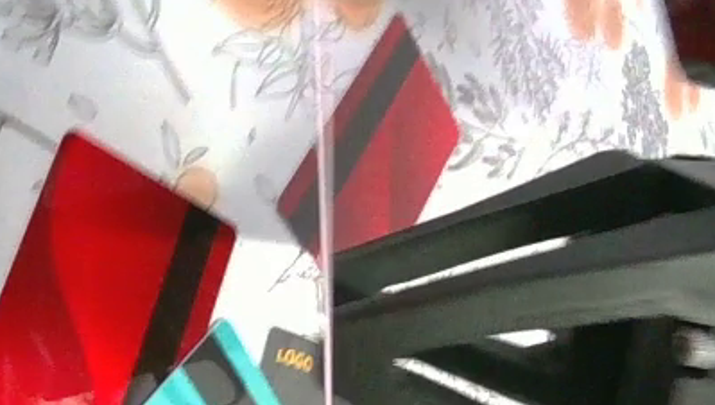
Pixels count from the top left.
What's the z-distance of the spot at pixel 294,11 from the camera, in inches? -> 8.5 inches
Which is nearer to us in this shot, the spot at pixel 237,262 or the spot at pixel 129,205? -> The spot at pixel 129,205
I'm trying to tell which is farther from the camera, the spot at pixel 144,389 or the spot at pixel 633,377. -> The spot at pixel 144,389
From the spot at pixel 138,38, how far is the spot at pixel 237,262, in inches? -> 2.3 inches
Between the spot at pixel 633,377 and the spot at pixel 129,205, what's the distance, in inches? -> 4.3 inches
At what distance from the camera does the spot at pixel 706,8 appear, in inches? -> 6.2 inches
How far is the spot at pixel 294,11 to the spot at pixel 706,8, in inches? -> 4.1 inches
